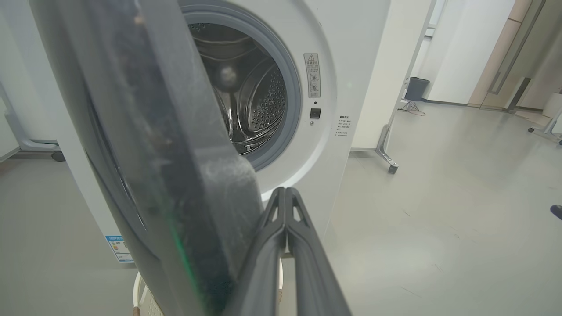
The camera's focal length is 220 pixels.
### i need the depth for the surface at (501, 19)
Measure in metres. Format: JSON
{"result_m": 2.359}

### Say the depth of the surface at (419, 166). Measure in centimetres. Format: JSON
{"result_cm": 129.5}

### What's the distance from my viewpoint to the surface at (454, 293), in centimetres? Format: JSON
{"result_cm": 61.2}

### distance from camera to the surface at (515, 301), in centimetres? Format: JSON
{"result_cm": 59.2}

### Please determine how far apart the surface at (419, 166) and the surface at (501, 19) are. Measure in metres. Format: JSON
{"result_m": 2.567}

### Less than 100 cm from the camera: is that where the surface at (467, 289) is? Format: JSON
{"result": true}

